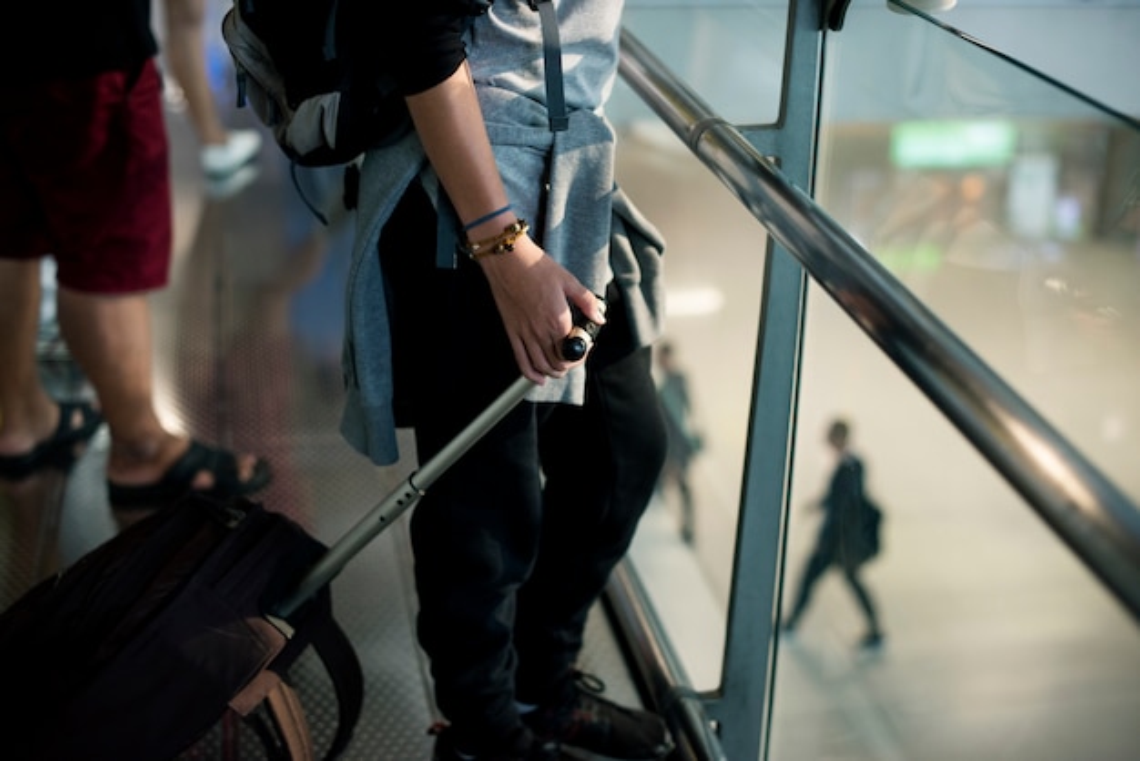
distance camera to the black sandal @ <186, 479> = 2.58 m
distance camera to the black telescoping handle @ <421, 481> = 1.81 m
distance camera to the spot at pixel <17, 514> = 2.52 m
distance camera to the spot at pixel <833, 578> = 2.20 m
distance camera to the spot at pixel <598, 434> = 1.90 m
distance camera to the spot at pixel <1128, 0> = 1.89 m
